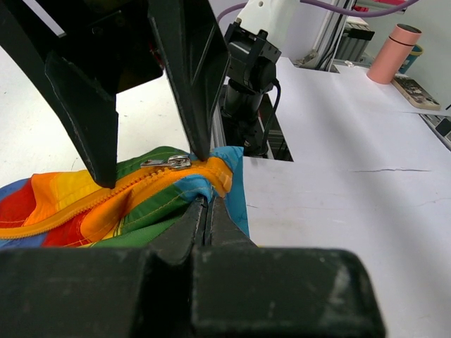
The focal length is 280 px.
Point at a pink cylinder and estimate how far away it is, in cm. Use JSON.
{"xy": [399, 44], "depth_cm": 67.1}
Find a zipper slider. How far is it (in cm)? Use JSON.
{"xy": [180, 162], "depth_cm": 14.1}
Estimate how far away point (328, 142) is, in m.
0.511
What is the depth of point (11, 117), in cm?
40.7
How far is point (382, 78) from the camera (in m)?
0.733
